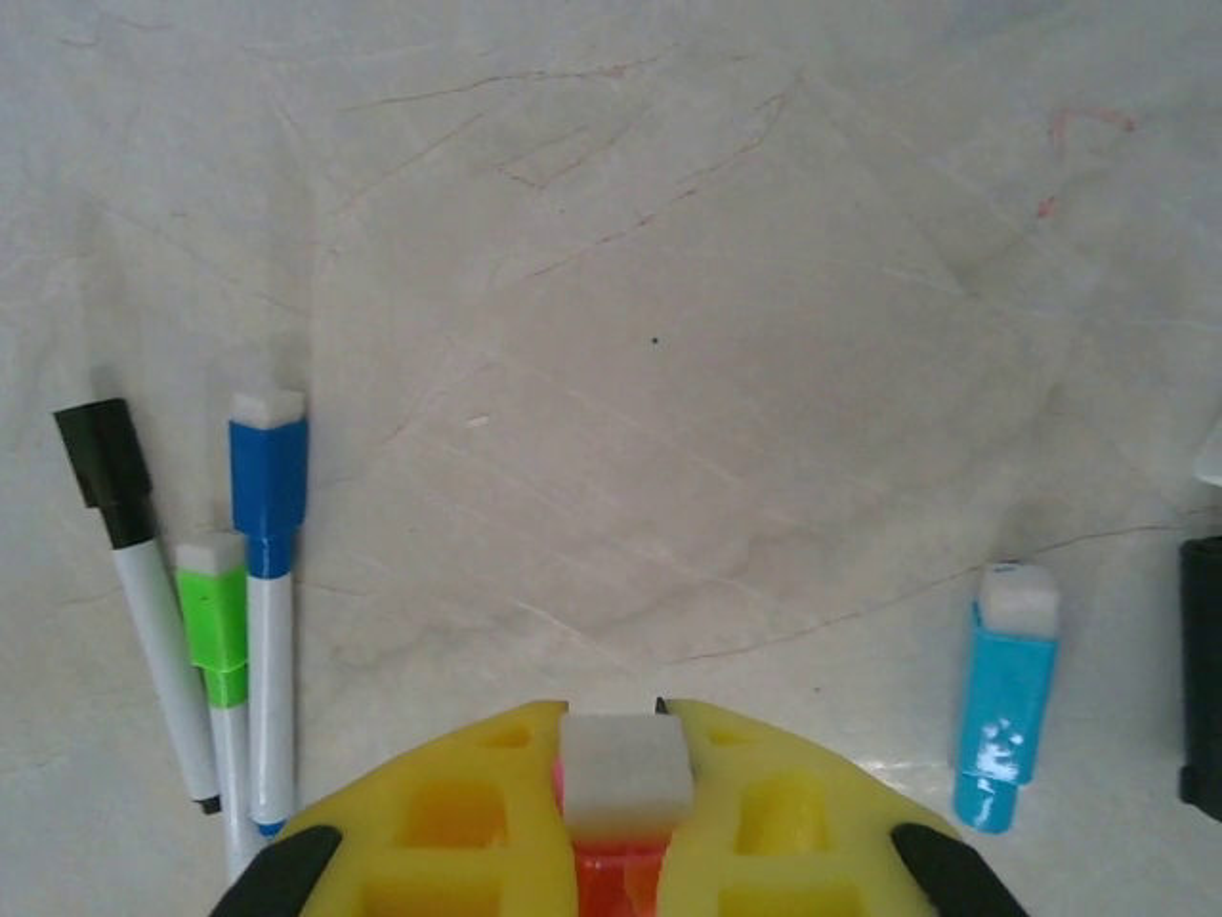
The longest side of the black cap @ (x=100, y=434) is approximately 1.4 inches.
